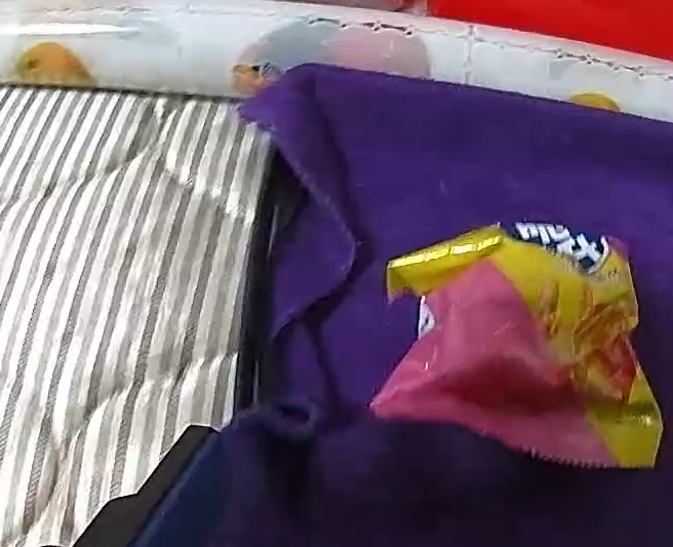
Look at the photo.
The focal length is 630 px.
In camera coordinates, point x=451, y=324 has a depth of 17.0cm.
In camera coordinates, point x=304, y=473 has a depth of 19.2cm.
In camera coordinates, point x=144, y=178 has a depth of 25.7cm.
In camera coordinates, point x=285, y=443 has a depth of 18.3cm.
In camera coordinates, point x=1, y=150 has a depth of 25.8cm.
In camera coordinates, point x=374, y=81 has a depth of 25.0cm.
